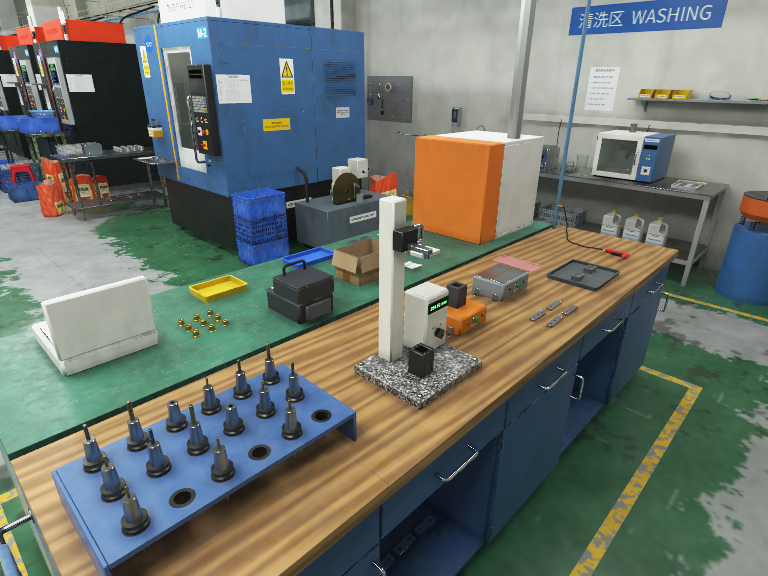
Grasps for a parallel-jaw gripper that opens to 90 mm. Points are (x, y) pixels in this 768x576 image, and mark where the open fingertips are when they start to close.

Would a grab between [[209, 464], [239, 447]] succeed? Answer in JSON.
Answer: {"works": false, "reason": "misses"}

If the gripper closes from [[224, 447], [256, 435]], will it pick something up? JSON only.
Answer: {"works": false, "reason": "misses"}

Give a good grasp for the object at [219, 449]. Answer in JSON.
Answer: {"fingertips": [[204, 458], [234, 442]]}

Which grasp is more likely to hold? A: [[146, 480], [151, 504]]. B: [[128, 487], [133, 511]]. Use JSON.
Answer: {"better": "B", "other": "misses"}

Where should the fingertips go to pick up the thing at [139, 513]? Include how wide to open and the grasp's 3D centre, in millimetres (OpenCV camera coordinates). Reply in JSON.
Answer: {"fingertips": [[111, 512], [147, 488]], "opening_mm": 67, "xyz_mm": [-465, 389, 879]}

